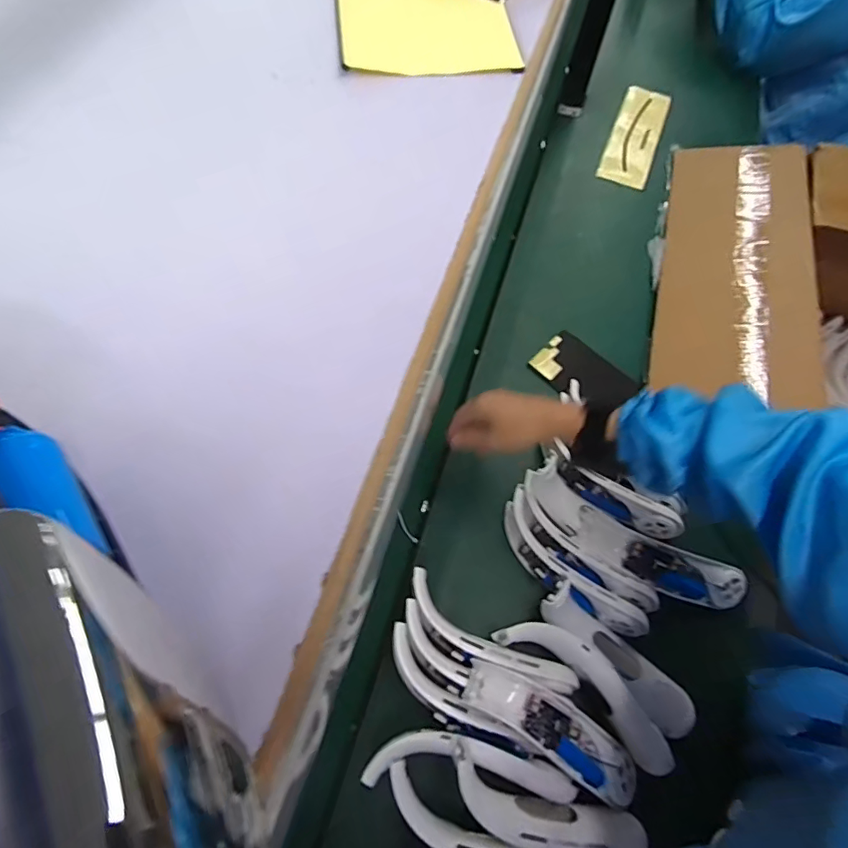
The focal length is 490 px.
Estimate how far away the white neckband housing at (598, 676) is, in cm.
49.8
